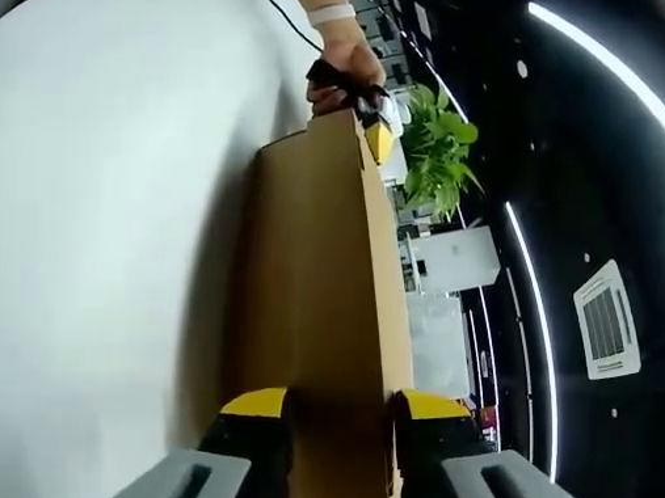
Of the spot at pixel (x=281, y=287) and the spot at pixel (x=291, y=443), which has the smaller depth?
spot at pixel (x=291, y=443)
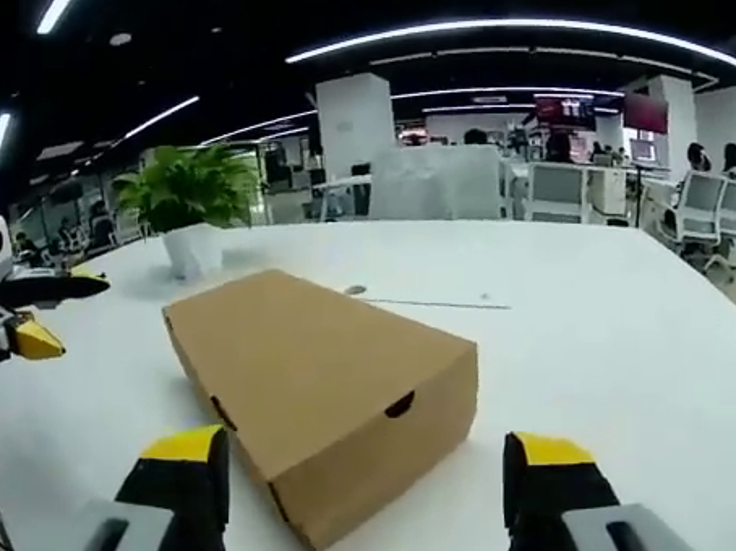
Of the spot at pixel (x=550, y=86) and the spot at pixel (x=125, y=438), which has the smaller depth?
spot at pixel (x=125, y=438)
